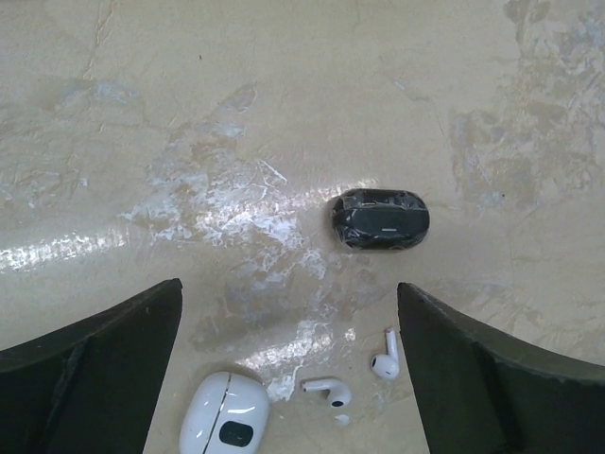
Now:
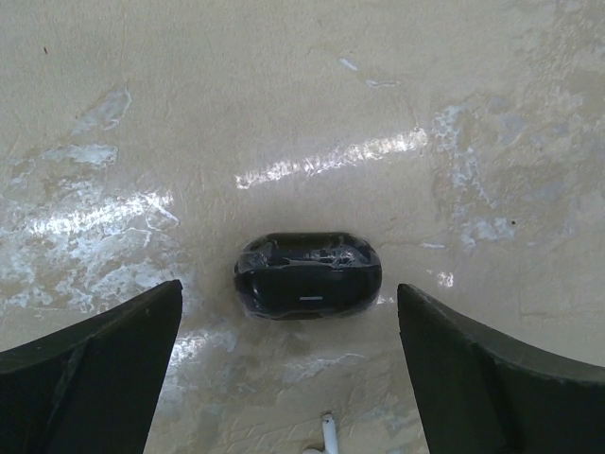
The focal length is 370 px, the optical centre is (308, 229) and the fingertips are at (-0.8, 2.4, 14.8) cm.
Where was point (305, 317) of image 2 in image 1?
[382, 246]
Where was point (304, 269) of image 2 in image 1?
[386, 209]
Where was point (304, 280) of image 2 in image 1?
[385, 217]
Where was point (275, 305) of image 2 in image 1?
[366, 233]
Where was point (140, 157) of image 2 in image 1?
[261, 134]
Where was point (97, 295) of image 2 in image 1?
[226, 232]
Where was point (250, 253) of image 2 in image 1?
[349, 198]
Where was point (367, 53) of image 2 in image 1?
[409, 79]
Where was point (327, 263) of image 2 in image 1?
[399, 205]
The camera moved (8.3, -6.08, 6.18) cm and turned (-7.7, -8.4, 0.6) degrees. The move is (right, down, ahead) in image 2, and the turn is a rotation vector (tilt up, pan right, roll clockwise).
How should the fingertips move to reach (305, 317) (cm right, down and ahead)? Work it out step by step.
Match in image 1: (382, 246)
Lens distortion: small
Corrected for the turn = (382, 246) rotated by (7.7, 8.4, -0.6) degrees = (441, 195)
Parallax in x = 441 - 305 = 136 px
Pixels from centre = 441 - 308 = 133 px
Depth = (focal length * move right - pixels from centre * move ahead) / parallax = (370 * 8.3 - 133 * 6.18) / 136 = (3071 - 821.94) / 136 = 2249.06 / 136 = 16.5 cm
Right of the camera = (x - centre x) * depth / focal length = (305 - 308) * 16.5 / 370 = -0.1 cm
Down from the camera = (y - centre y) * depth / focal length = (317 - 229) * 16.5 / 370 = 3.9 cm
From the fingertips = (right, down, depth) - fingertips = (-0.1, 3.9, 16.5) - (-0.8, 2.4, 14.8) = (0.7, 1.5, 1.7) cm
Between the fingers? no
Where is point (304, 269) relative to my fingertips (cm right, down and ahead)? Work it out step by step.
Match in image 1: (386, 209)
Lens distortion: small
Corrected for the turn = (386, 209) rotated by (7.7, 8.4, -0.6) degrees = (446, 155)
Parallax in x = 446 - 304 = 142 px
Pixels from centre = 446 - 308 = 138 px
Depth = (focal length * move right - pixels from centre * move ahead) / parallax = (370 * 8.3 - 138 * 6.18) / 142 = (3071 - 852.84) / 142 = 2218.16 / 142 = 15.6 cm
Right of the camera = (x - centre x) * depth / focal length = (304 - 308) * 15.6 / 370 = -0.2 cm
Down from the camera = (y - centre y) * depth / focal length = (269 - 229) * 15.6 / 370 = 1.7 cm
From the fingertips = (right, down, depth) - fingertips = (-0.2, 1.7, 15.6) - (-0.8, 2.4, 14.8) = (0.6, -0.7, 0.8) cm
Between the fingers? maybe
